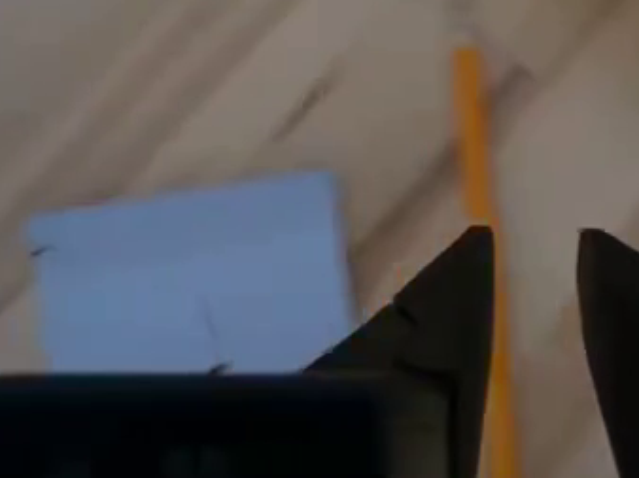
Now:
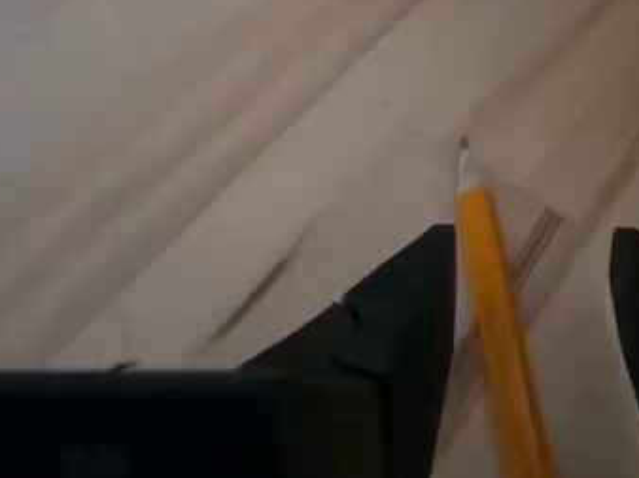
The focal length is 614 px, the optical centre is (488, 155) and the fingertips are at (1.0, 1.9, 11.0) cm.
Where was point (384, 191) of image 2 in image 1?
[399, 41]
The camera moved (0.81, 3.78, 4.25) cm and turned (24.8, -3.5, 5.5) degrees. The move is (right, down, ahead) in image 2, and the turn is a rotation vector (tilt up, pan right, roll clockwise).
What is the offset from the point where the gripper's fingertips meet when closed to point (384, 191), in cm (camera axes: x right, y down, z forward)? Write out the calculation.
Match in image 1: (399, 41)
Lens distortion: small
Corrected for the turn = (399, 41) rotated by (-24.8, 3.5, -5.5) degrees = (439, 318)
Parallax in y = 318 - 191 = 127 px
Pixels from centre = 318 - 155 = 163 px
Depth = (focal length × move down - pixels from centre × move ahead) / parallax = (614 × 3.78 - 163 × 4.25) / 127 = (2320.92 - 692.75) / 127 = 1628.17 / 127 = 12.8 cm
Right of the camera = (x - centre x) × depth / focal length = (384 - 488) × 12.8 / 614 = -2.2 cm
Down from the camera = (y - centre y) × depth / focal length = (191 - 155) × 12.8 / 614 = 0.8 cm
Offset = (right, down, depth) - fingertips = (-2.2, 0.8, 12.8) - (1.0, 1.9, 11.0) = (-3.2, -1.1, 1.8) cm
Would closing now pinch that exact spot? no
